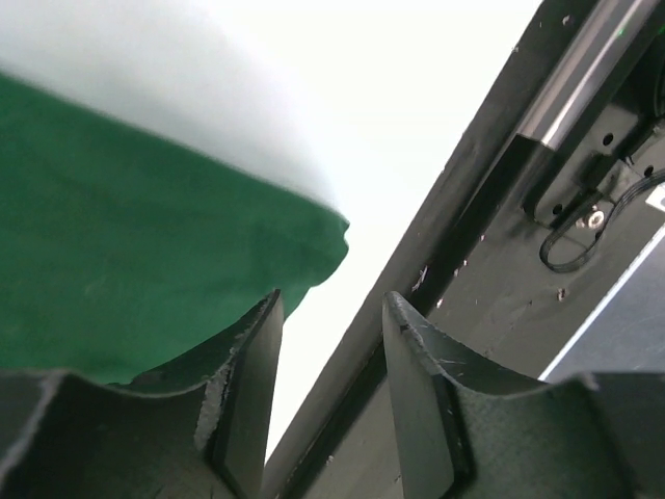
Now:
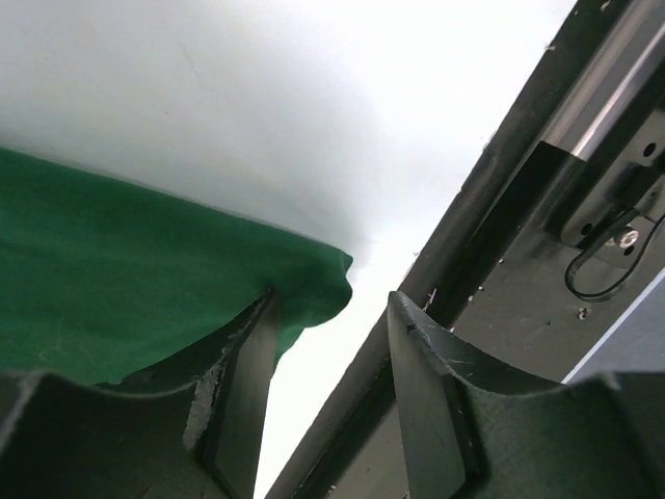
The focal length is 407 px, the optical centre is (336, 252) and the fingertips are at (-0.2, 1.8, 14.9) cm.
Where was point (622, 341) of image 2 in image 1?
[605, 330]
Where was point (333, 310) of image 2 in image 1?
[332, 268]
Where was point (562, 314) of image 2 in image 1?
[542, 294]
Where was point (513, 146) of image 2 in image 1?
[493, 136]
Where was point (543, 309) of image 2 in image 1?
[525, 288]
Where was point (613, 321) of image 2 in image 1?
[594, 307]
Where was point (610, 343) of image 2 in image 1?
[592, 330]
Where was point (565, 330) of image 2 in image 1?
[546, 308]
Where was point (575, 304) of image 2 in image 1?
[553, 283]
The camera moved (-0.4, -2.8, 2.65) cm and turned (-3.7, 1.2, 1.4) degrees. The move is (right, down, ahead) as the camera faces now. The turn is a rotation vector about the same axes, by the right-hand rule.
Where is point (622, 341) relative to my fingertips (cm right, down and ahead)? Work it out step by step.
In image 1: (605, 330)
Lens distortion: small
With the camera's turn undone = (605, 330) rotated by (3.7, -1.2, -1.4) degrees = (592, 296)
Shift in y = 296 − 341 = -45 px
Pixels from centre = 296 − 252 = 44 px
Depth = (focal length × move down − pixels from centre × move ahead) / shift = (407 × (-2.8) − 44 × 2.65) / (-45) = (-1139.6 − 116.6) / (-45) = -1256.2 / (-45) = 27.9 cm
Right of the camera ≈ 19.9 cm
Down from the camera ≈ 6.2 cm
From the fingertips = (right, down, depth) − fingertips = (19.9, 6.2, 27.9) − (-0.2, 1.8, 14.9) = (20.1, 4.4, 13.0) cm
Between the fingers? no
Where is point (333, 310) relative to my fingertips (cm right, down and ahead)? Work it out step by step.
In image 1: (332, 268)
Lens distortion: small
With the camera's turn undone = (332, 268) rotated by (3.7, -1.2, -1.4) degrees = (324, 242)
Shift in y = 242 − 310 = -68 px
Pixels from centre = 242 − 252 = -10 px
Depth = (focal length × move down − pixels from centre × move ahead) / shift = (407 × (-2.8) − (-10) × 2.65) / (-68) = (-1139.6 − (-26.5)) / (-68) = -1113.1 / (-68) = 16.4 cm
Right of the camera = (x − centre x) × depth / focal length = (333 − 336) × 16.4 / 407 = -0.1 cm
Down from the camera = (y − centre y) × depth / focal length = (310 − 252) × 16.4 / 407 = 2.3 cm
From the fingertips = (right, down, depth) − fingertips = (-0.1, 2.3, 16.4) − (-0.2, 1.8, 14.9) = (0.1, 0.5, 1.5) cm
Between the fingers? maybe
